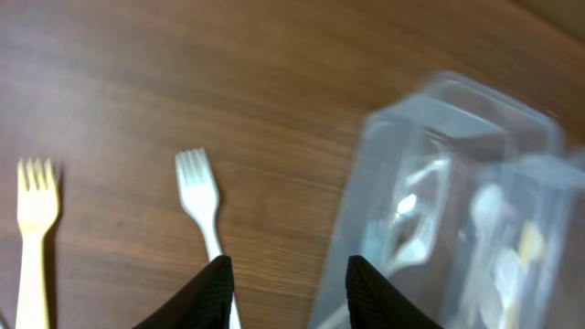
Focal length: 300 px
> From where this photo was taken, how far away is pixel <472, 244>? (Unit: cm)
It's 34cm away.
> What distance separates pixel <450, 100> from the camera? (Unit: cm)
Around 23cm.
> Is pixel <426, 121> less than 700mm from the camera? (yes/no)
Yes
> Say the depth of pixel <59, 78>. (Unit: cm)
Somewhere near 23cm.
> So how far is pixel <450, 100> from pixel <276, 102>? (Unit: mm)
147mm or so.
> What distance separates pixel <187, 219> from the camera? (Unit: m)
I'd estimate 0.26m.
